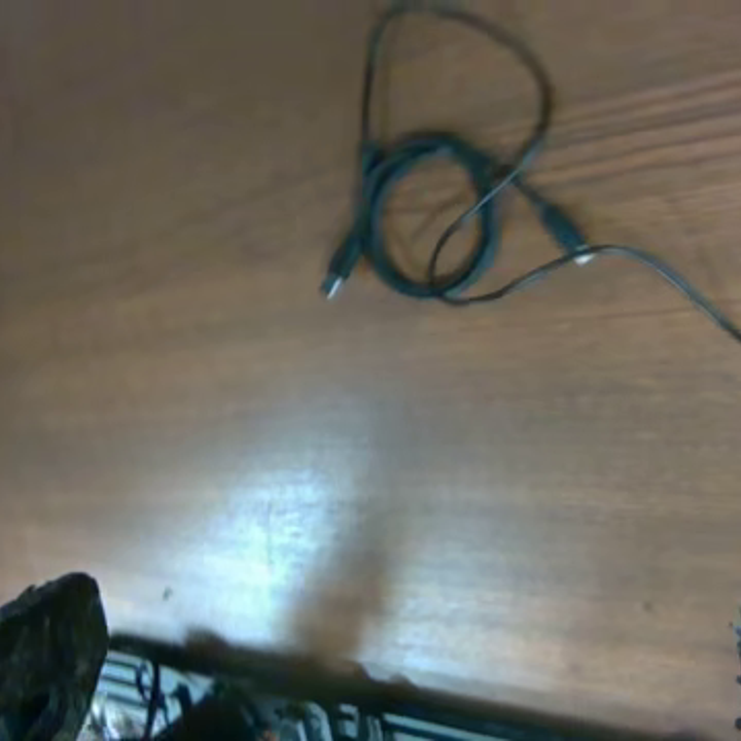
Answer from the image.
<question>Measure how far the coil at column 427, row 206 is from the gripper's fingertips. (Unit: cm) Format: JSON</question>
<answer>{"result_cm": 31.4}</answer>
